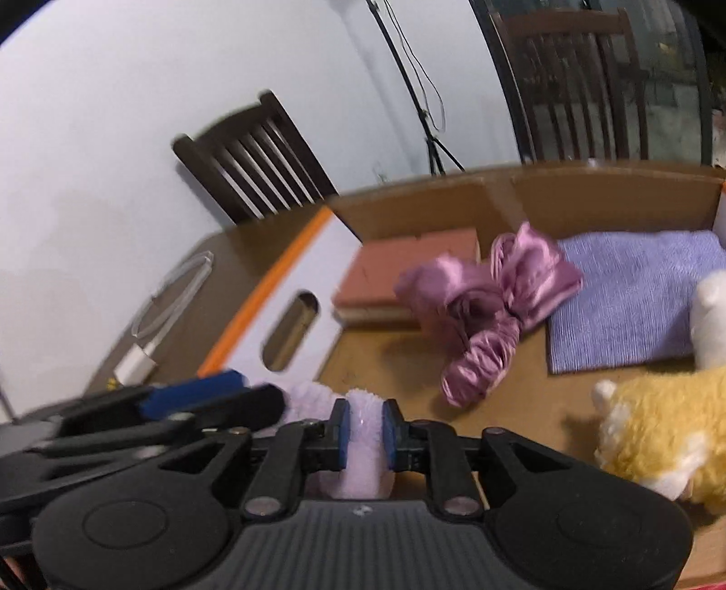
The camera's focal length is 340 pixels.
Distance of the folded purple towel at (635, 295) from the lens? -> Roughly 14.3 cm
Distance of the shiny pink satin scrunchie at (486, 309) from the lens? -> Roughly 15.2 cm
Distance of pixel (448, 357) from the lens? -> Roughly 20.9 cm
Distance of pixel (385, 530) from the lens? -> Roughly 4.8 cm
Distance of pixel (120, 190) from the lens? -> Roughly 51.8 cm
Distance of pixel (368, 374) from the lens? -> Roughly 22.8 cm
